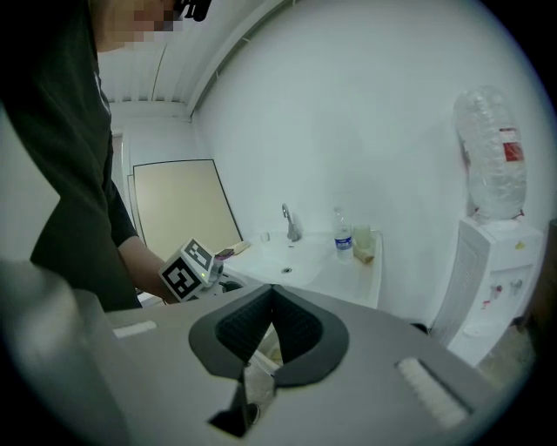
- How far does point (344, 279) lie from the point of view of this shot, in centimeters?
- Somewhere near 40.0 cm.
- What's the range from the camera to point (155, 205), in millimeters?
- About 974 mm from the camera.
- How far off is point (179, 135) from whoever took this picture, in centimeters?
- I'd estimate 146.8 cm.
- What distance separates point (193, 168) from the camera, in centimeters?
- Its depth is about 131.0 cm.
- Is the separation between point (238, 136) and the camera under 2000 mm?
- Yes.
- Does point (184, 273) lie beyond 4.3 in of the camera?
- Yes.
